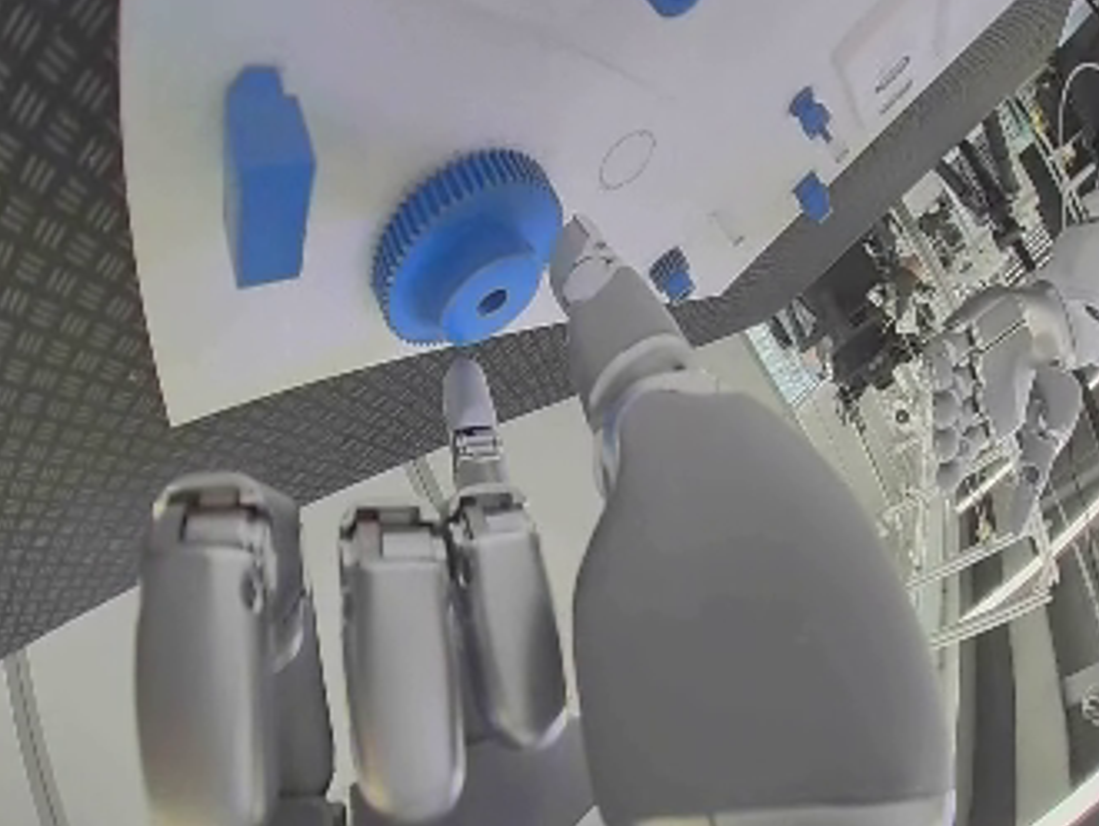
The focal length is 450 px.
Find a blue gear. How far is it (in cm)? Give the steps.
Location: (464, 251)
Endpoints: (391, 328), (544, 174)
Apparent size = sqrt((544 - 391)^2 + (328 - 174)^2) = 217 px
Physical size: about 5.7 cm
Depth = focal length * physical size / apparent size = 450 * 5.7 / 217 = 11.8 cm
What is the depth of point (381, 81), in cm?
7.6
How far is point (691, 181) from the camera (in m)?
0.187
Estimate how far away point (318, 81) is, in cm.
6.7
